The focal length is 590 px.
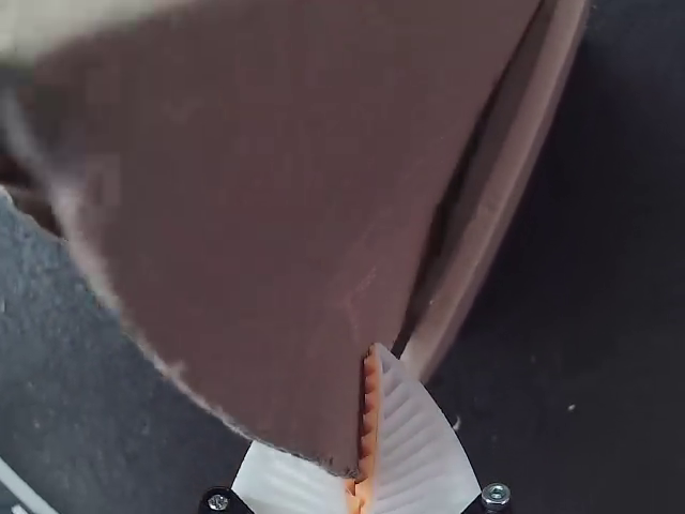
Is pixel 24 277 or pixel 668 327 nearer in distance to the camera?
pixel 668 327

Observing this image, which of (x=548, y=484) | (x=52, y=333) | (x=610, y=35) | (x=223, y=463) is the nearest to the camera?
(x=610, y=35)

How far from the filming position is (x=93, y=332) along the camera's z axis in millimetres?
270

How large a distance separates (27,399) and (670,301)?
0.340 meters

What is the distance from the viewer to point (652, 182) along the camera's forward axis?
18.0cm

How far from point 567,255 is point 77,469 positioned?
0.927ft

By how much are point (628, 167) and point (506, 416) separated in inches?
3.99

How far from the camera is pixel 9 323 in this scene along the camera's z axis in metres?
0.297

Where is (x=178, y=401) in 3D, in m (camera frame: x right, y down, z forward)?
(-0.079, 0.060, 0.256)

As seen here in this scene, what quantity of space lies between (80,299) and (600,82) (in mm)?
256

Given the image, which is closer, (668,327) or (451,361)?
(668,327)

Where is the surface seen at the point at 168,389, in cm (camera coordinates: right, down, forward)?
(-8.4, 5.5, 25.7)

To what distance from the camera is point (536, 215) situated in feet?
0.643

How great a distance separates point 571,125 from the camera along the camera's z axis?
188 mm

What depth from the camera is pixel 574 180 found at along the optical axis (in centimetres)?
19.0

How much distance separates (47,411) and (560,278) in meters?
0.281

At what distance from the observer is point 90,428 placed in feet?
0.923

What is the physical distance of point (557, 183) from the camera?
0.192 m

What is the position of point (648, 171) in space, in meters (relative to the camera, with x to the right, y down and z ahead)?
(0.104, -0.034, 0.180)

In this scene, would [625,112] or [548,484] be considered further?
[548,484]

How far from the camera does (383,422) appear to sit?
0.122 m

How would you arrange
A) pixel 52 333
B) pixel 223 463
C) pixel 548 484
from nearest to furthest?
pixel 548 484
pixel 223 463
pixel 52 333
